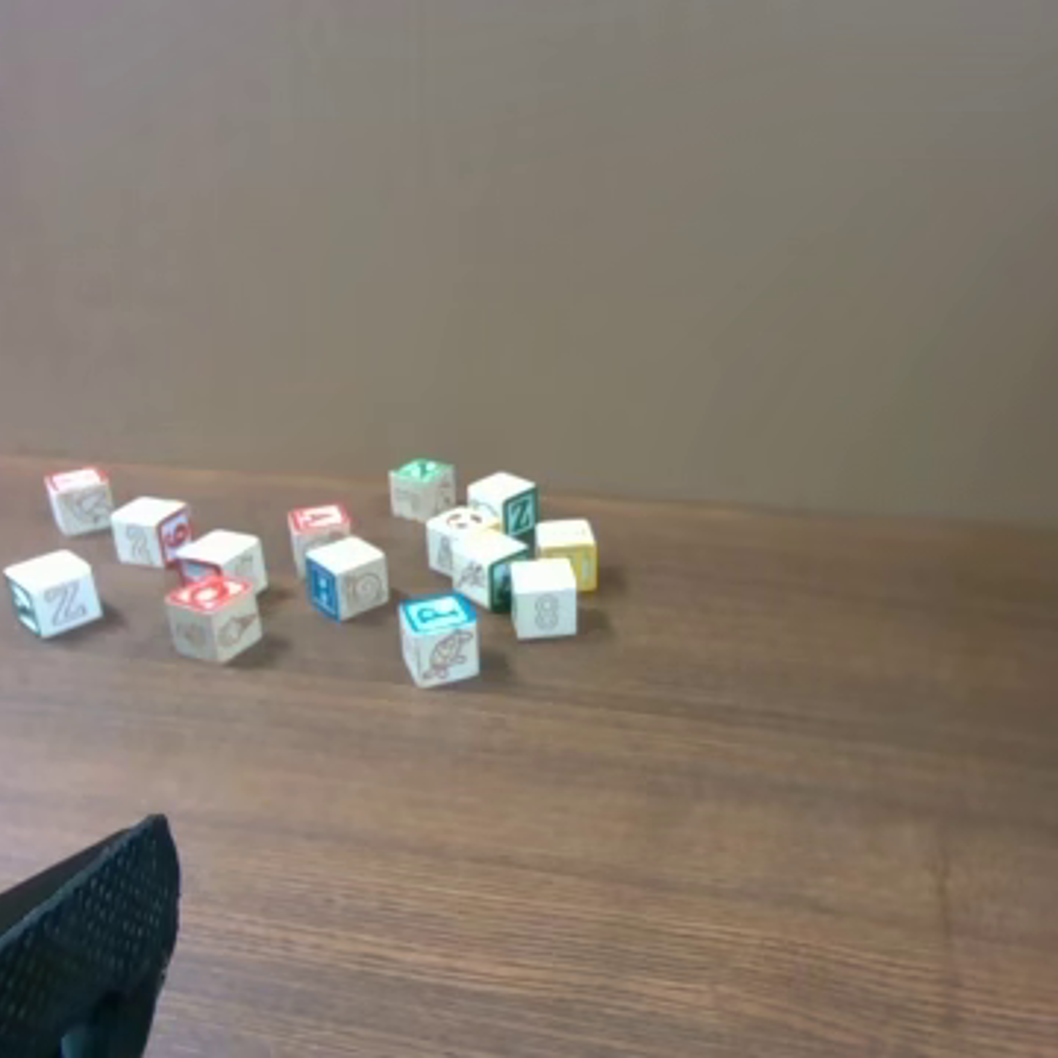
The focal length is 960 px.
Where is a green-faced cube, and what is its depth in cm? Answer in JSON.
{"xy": [486, 548], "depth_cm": 49.5}
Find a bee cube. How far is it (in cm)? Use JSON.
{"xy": [80, 486], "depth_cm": 56.4}
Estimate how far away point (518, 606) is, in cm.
47.0
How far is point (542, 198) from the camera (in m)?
0.572
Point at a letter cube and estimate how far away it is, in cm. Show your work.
Position in the image: (433, 618)
Edges: (431, 596), (448, 680)
Size in pixels = sqrt((448 - 431)^2 + (680 - 596)^2) = 86 px
Real size: about 3.9 cm
Distance from the camera = focal length * real size / size in pixels = 960 * 3.9 / 86 = 43.5 cm
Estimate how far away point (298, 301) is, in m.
0.619
